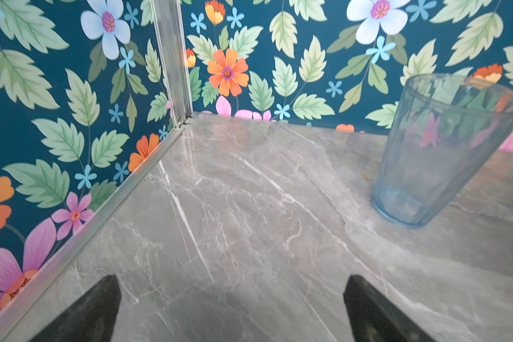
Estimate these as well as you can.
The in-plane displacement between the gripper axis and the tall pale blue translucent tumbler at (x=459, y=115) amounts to seven inches right and one inch up.
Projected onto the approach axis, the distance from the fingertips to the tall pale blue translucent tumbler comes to four inches.
